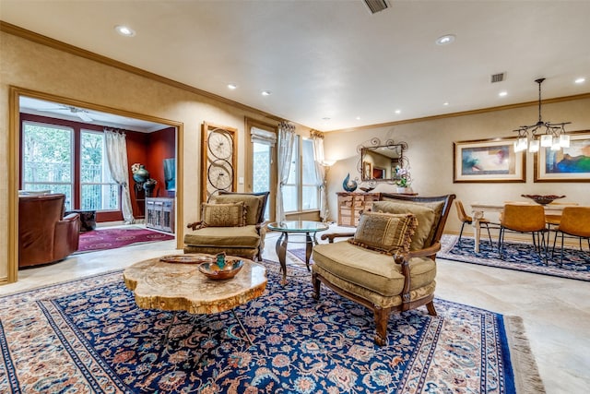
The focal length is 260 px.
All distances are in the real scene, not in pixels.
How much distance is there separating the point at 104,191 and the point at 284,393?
7.71 metres

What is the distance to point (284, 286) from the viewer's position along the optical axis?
2.73 metres

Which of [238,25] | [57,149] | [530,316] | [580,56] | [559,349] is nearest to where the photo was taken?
[559,349]

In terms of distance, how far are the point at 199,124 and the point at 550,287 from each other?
16.6 ft

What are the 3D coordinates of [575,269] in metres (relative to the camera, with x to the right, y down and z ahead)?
(3.50, 0.91, 3.28)

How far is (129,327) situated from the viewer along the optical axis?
1.92 metres

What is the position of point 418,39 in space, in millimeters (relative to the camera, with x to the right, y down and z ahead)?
(1329, -1702, 2842)

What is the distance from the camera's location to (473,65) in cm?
346

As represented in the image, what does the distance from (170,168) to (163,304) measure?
20.2 ft

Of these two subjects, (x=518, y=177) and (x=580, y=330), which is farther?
(x=518, y=177)

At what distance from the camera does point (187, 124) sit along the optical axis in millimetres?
4270

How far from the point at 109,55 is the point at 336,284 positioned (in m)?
3.79

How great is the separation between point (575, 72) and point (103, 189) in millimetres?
9735

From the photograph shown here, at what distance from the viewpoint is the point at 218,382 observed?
1.38 metres

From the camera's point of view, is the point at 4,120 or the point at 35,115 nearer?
the point at 4,120

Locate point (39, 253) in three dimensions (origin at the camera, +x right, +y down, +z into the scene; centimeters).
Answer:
(-316, 69, 325)

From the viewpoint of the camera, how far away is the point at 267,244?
467 cm

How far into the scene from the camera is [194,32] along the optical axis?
9.07 feet

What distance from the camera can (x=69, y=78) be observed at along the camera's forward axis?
3070 mm

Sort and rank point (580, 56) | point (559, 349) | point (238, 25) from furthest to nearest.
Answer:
1. point (580, 56)
2. point (238, 25)
3. point (559, 349)

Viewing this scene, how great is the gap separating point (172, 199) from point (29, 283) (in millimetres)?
3081

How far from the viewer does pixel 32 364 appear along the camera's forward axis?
1521mm

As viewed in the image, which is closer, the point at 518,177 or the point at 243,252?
the point at 243,252
